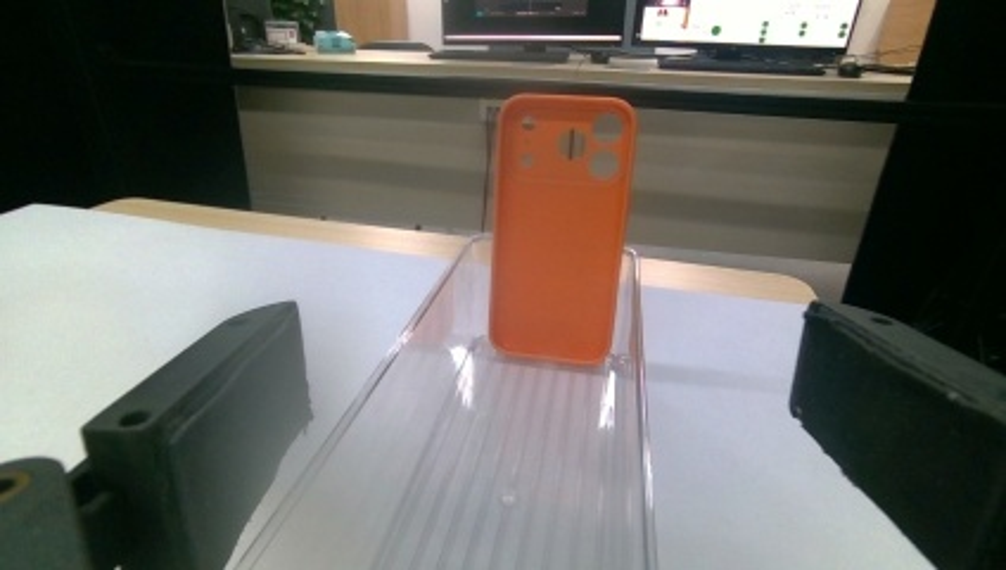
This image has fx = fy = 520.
width of the orange phone case seen at column 568, row 134 in scene (cm): 7.2
the orange phone case seen at column 568, row 134 depth estimate (cm): 28.4
the orange phone case seen at column 568, row 134 measured length (cm): 15.2
the ribbed tray seen at column 480, row 469 distance from lens (cm): 24.7
